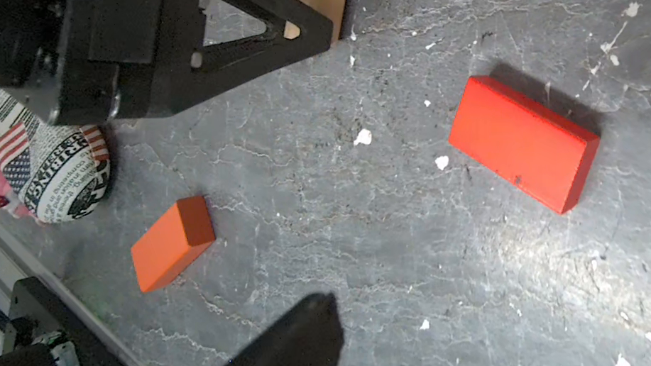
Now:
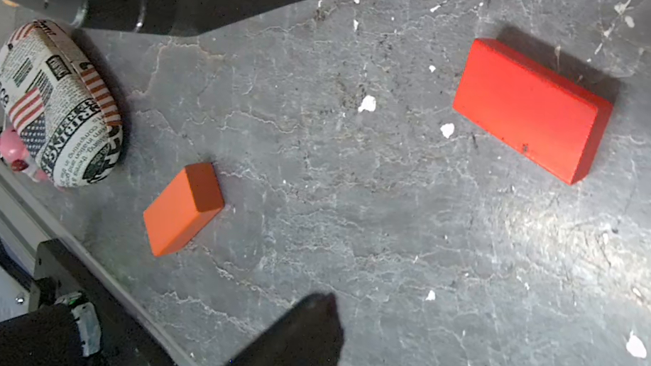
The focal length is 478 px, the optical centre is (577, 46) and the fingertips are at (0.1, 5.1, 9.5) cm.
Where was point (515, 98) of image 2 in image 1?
[508, 132]
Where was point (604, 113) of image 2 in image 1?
[592, 146]
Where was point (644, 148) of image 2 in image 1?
[629, 178]
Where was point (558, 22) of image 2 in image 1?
[548, 60]
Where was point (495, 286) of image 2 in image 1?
[489, 313]
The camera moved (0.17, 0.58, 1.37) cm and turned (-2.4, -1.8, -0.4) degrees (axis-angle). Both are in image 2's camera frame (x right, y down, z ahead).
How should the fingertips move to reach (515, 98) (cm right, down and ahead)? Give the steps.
In image 1: (508, 132)
Lens distortion: small, but non-square pixels can throw off triangulation
Depth ≈ 18.3 cm
Right of the camera = (x − centre x) × depth / focal length = (515 − 577) × 18.3 / 478 = -2.4 cm
Down from the camera = (y − centre y) × depth / focal length = (98 − 46) × 18.3 / 478 = 2.0 cm
Offset = (right, down, depth) − fingertips = (-2.4, 2.0, 18.3) − (0.1, 5.1, 9.5) = (-2.5, -3.1, 8.8) cm
Between the fingers? no
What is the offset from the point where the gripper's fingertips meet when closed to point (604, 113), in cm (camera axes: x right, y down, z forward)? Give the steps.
In image 1: (592, 146)
Lens distortion: small, but non-square pixels can throw off triangulation
Depth ≈ 17.6 cm
Right of the camera ≈ 1.0 cm
Down from the camera ≈ 2.3 cm
Offset = (right, down, depth) − fingertips = (1.0, 2.3, 17.6) − (0.1, 5.1, 9.5) = (0.9, -2.8, 8.1) cm
Between the fingers? no
